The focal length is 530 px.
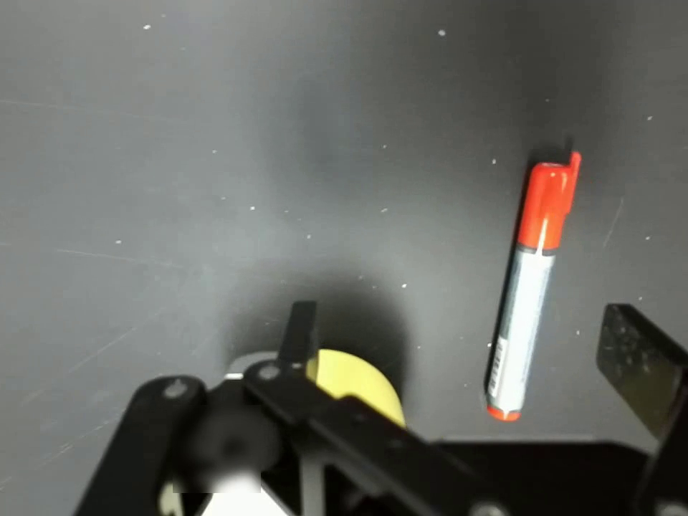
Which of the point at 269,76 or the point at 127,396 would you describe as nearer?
the point at 269,76

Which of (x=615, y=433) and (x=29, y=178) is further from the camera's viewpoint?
(x=615, y=433)

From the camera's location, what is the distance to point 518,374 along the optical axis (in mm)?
256

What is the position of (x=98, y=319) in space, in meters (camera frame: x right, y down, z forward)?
(-0.121, 0.031, 0.265)

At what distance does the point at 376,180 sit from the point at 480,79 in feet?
0.203

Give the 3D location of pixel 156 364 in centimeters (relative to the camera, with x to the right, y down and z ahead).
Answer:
(-9.6, 5.5, 27.4)

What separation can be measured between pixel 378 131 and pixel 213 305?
116mm

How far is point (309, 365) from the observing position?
131mm

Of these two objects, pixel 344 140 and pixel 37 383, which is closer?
pixel 344 140

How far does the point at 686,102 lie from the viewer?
0.227 metres

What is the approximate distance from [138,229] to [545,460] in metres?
0.211

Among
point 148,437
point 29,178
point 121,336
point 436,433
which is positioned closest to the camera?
point 148,437

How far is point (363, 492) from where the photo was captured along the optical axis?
82 mm

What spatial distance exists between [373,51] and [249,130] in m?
0.063

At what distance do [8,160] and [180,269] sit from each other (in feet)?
0.282

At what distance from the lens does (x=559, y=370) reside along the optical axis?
0.904 feet

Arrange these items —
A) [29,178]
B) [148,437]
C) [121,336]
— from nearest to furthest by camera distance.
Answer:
[148,437], [29,178], [121,336]

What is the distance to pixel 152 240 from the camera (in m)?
0.250

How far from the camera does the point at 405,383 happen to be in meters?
0.278

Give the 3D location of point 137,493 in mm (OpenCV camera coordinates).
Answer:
(-31, 36, 82)

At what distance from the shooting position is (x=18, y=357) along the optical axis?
0.893ft

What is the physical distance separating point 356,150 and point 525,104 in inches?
3.02

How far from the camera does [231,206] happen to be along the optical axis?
244 millimetres
